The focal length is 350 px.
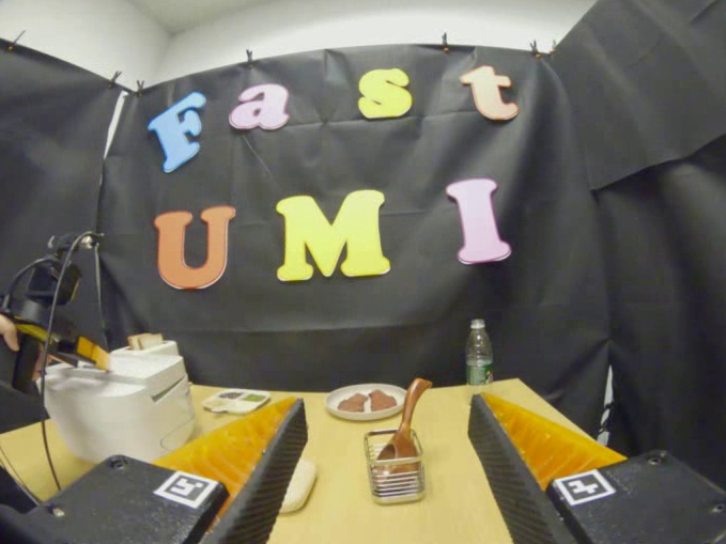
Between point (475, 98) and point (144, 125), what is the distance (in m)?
1.260

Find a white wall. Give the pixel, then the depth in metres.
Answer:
(382, 9), 1.225 metres

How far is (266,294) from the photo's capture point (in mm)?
1031

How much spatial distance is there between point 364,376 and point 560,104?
4.105 feet

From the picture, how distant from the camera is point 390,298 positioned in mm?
1000

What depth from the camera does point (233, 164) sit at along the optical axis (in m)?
1.061

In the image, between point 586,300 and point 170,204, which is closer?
point 586,300

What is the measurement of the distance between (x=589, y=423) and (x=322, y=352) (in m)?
0.966

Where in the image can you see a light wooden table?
(382, 538)

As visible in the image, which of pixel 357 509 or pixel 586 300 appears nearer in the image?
pixel 357 509

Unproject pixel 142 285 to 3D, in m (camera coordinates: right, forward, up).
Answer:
(-0.756, 1.009, -0.057)

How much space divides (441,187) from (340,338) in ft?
1.960

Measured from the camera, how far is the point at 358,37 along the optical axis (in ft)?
3.877

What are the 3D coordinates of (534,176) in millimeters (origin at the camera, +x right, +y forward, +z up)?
(542, 969, 344)

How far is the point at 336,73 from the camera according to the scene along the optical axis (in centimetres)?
105.0

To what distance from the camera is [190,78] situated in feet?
3.481

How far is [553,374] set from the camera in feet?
3.081

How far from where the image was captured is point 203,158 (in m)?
1.060
